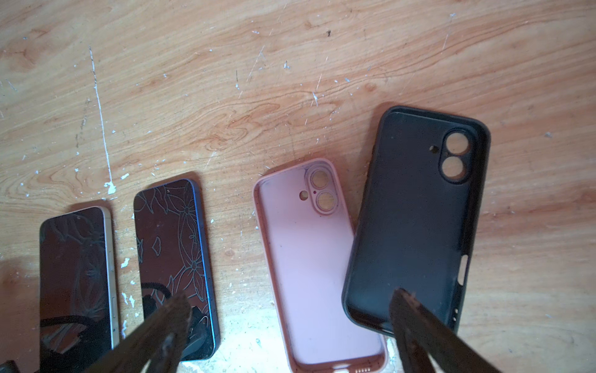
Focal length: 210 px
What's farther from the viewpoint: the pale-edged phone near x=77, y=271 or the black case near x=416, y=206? The pale-edged phone.
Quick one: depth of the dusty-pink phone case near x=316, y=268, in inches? 6.7 in.
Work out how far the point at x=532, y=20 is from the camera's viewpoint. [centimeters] 15.8 cm.
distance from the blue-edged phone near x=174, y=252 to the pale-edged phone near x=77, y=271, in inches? 4.8 in.
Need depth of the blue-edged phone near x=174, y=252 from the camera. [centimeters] 19.4 cm.
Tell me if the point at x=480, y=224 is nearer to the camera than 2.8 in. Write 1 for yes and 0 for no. 0
